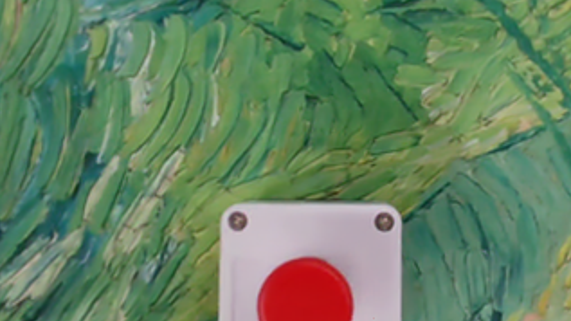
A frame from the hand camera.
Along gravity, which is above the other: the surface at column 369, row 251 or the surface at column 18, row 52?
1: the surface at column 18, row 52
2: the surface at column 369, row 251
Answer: 2
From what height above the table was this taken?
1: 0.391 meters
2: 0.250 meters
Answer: 1
